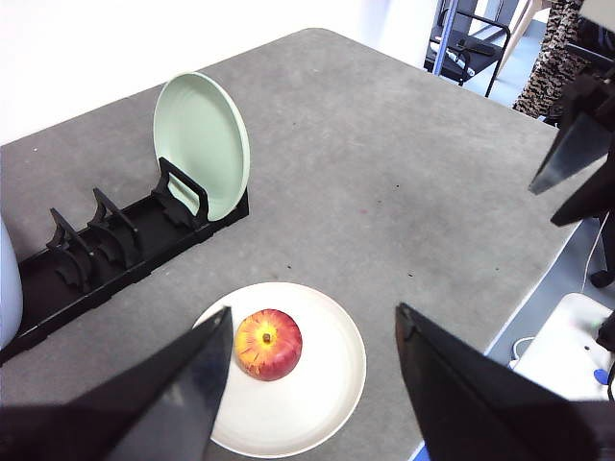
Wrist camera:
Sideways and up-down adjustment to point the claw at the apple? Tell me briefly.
Roughly 52 millimeters left and 207 millimeters down.
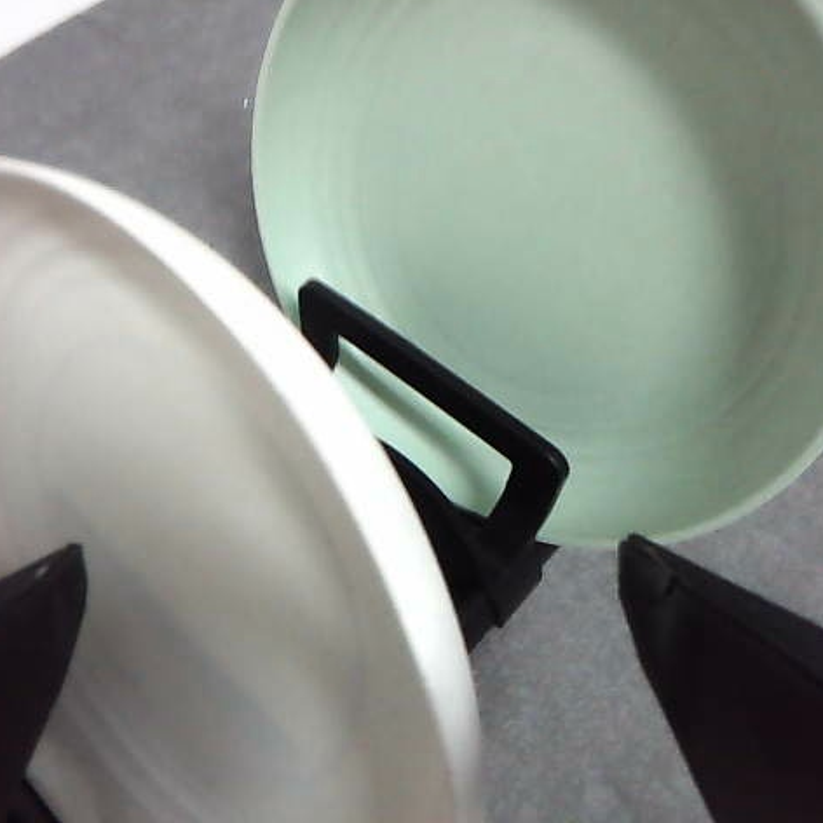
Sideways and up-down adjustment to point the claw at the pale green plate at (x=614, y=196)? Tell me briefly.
Roughly 75 millimeters right and 48 millimeters up.
